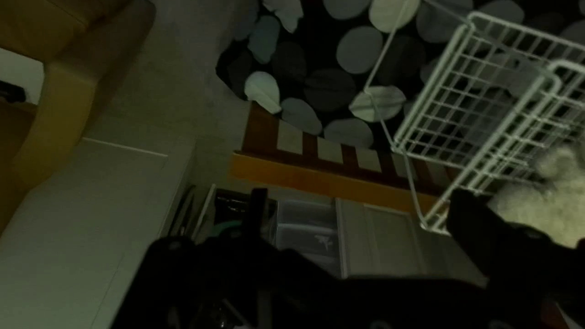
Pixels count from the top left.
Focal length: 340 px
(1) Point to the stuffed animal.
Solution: (557, 200)
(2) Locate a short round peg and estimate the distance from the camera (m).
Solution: short round peg not found
